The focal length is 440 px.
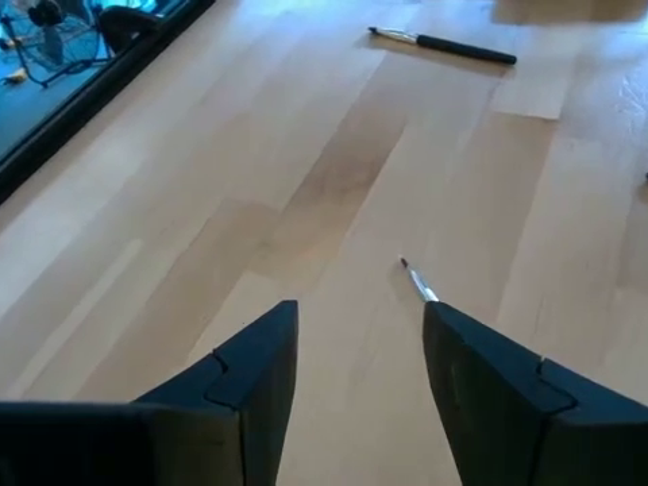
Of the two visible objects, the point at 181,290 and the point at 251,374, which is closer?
the point at 251,374

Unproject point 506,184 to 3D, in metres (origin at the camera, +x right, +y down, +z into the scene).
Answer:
(0.110, -0.035, 0.266)

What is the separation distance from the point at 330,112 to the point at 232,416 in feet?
1.014

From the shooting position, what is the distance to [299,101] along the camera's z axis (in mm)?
356

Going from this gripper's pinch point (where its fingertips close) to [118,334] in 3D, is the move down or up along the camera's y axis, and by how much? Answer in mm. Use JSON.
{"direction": "down", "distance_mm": 34}

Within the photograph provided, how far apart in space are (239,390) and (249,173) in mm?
266

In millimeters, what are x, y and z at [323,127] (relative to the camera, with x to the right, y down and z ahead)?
(-1, -87, 331)

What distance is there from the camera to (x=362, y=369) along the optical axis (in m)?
0.213

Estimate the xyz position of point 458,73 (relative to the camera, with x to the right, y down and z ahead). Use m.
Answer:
(0.103, -0.130, 0.339)

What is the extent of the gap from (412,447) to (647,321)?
12.2cm

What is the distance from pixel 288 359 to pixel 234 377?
0.024m

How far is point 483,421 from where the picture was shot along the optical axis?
0.074 meters

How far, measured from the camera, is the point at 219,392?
0.204 feet

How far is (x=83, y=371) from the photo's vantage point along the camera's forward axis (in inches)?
9.54

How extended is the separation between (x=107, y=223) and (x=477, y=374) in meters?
0.303

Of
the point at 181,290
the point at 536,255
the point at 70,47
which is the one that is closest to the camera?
the point at 536,255

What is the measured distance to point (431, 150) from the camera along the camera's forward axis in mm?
295

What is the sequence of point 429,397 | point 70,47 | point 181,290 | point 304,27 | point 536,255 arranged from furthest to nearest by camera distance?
point 70,47 → point 304,27 → point 181,290 → point 536,255 → point 429,397

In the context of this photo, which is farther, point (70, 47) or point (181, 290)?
point (70, 47)

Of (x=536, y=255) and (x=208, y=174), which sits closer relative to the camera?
(x=536, y=255)

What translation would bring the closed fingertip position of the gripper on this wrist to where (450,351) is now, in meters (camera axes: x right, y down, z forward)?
(0.017, 0.001, -0.023)

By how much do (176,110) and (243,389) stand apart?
0.370 meters

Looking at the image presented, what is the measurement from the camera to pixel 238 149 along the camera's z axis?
1.099ft

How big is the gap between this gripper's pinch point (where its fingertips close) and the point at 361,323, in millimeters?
121

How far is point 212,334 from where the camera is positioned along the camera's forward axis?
24.1 centimetres

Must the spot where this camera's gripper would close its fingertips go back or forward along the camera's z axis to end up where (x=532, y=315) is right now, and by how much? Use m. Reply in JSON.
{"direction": "forward", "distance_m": 0.104}

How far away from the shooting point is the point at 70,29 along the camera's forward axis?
2.217 meters
